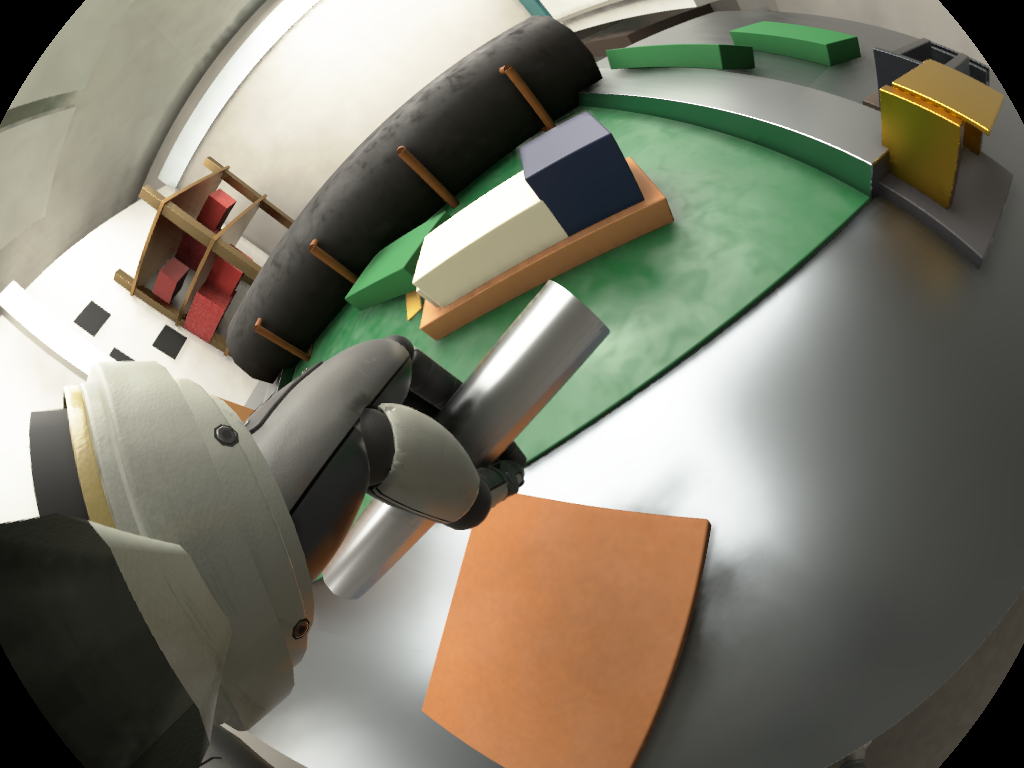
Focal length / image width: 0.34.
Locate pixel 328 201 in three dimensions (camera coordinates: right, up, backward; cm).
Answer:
(-37.7, 37.5, -57.3)

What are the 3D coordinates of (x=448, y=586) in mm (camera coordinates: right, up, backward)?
(-53, -170, -254)

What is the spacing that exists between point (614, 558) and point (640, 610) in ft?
0.112

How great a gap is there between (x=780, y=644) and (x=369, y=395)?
22.9 cm

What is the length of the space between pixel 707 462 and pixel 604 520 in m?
0.074

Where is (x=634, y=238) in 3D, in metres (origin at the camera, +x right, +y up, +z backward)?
(0.117, 0.138, -0.295)

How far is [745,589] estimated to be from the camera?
138mm

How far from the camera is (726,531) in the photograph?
161 millimetres

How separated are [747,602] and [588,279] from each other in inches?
11.30

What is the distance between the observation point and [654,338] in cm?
24.1

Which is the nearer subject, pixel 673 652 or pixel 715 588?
pixel 673 652

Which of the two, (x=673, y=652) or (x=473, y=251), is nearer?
(x=673, y=652)

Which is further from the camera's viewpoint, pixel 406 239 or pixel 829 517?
pixel 406 239

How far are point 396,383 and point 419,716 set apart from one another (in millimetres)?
319

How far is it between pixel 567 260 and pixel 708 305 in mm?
146

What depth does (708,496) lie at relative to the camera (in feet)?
0.582

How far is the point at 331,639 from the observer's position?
11.88 inches

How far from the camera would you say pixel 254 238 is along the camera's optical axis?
2346 millimetres

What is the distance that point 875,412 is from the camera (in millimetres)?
125

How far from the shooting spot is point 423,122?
1.658ft

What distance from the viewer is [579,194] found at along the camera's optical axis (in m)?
0.267

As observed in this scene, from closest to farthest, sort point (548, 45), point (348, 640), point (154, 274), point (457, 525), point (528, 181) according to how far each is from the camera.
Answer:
1. point (457, 525)
2. point (528, 181)
3. point (348, 640)
4. point (548, 45)
5. point (154, 274)

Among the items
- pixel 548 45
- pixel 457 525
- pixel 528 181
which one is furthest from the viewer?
pixel 548 45
